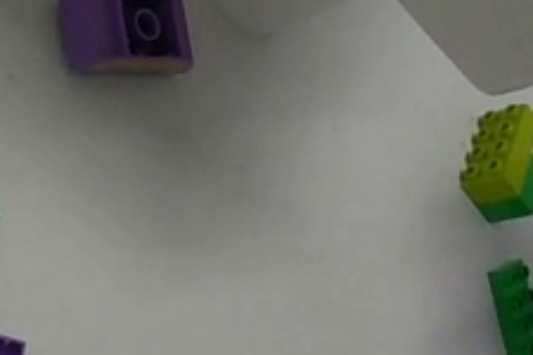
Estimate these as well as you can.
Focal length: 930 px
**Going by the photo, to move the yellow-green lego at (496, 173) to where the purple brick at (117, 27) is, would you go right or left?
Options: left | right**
left

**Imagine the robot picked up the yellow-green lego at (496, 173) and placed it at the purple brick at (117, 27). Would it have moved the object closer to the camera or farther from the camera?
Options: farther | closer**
closer

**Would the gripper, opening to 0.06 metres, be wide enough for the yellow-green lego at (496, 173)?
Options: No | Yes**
Yes

